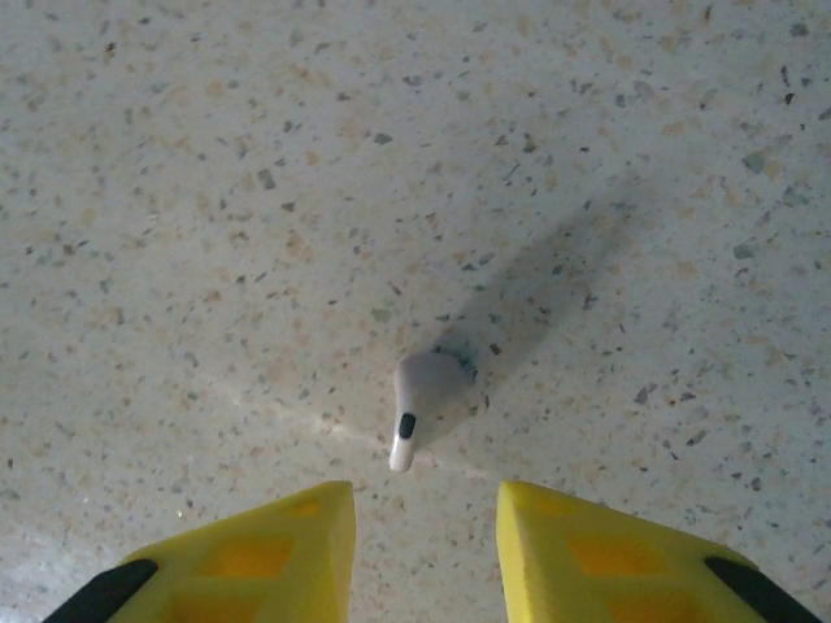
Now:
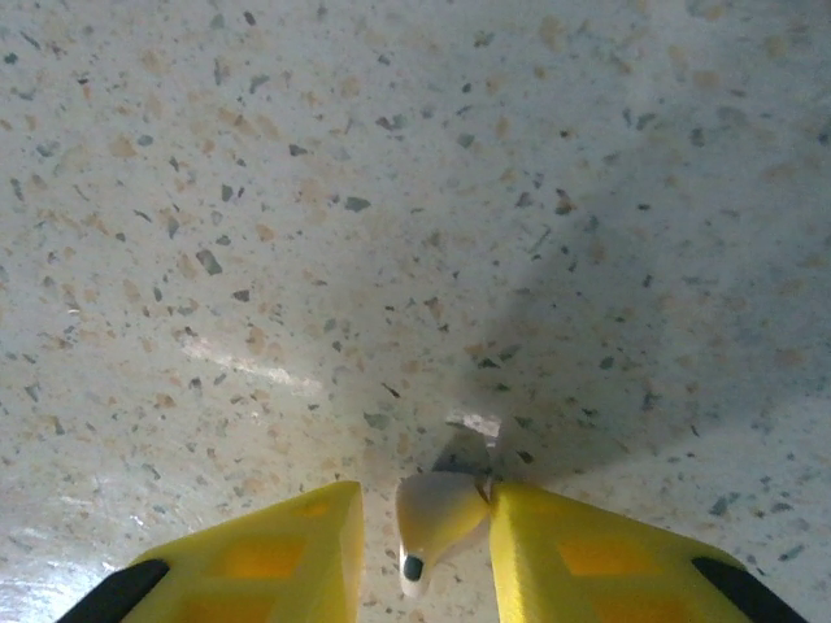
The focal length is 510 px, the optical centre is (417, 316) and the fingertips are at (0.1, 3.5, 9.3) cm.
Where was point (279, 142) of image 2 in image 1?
[332, 90]
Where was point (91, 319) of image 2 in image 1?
[166, 224]
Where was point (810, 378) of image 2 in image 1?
[702, 286]
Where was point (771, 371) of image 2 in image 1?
[675, 281]
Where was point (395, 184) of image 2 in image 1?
[411, 125]
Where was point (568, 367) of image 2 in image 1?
[529, 272]
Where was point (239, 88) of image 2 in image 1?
[307, 51]
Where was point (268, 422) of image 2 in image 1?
[294, 315]
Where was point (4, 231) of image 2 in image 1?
[111, 149]
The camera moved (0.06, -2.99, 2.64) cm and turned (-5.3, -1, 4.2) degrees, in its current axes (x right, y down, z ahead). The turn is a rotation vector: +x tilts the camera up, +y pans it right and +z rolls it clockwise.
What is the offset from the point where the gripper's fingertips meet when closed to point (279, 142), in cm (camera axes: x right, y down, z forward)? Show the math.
Same point in image 1: (332, 90)
Lens distortion: small
Without the rotation = (332, 90) rotated by (5.3, 1, -4.2) degrees = (319, 39)
Disparity in y = 39 - 142 = -103 px
Pixels from centre = 39 - 316 = -277 px
Depth = (focal length * move down - pixels from centre * move ahead) / disparity = (510 * (-2.99) - (-277) * 2.64) / (-103) = (-1524.9 - (-731.28)) / (-103) = -793.62 / (-103) = 7.7 cm
Right of the camera = (x - centre x) * depth / focal length = (279 - 417) * 7.7 / 510 = -2.1 cm
Down from the camera = (y - centre y) * depth / focal length = (142 - 316) * 7.7 / 510 = -2.6 cm
From the fingertips = (right, down, depth) - fingertips = (-2.1, -2.6, 7.7) - (0.1, 3.5, 9.3) = (-2.2, -6.1, -1.6) cm
Is that point where the fingertips would close? no
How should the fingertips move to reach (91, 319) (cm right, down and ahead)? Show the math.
Same point in image 1: (166, 224)
Lens distortion: small
Without the rotation = (166, 224) rotated by (5.3, 1, -4.2) degrees = (164, 194)
Disparity in y = 194 - 319 = -125 px
Pixels from centre = 194 - 316 = -122 px
Depth = (focal length * move down - pixels from centre * move ahead) / disparity = (510 * (-2.99) - (-122) * 2.64) / (-125) = (-1524.9 - (-322.08)) / (-125) = -1202.82 / (-125) = 9.6 cm
Right of the camera = (x - centre x) * depth / focal length = (91 - 417) * 9.6 / 510 = -6.1 cm
Down from the camera = (y - centre y) * depth / focal length = (319 - 316) * 9.6 / 510 = 0.1 cm
From the fingertips = (right, down, depth) - fingertips = (-6.1, 0.1, 9.6) - (0.1, 3.5, 9.3) = (-6.2, -3.4, 0.3) cm
Is that point where the fingertips would close? no
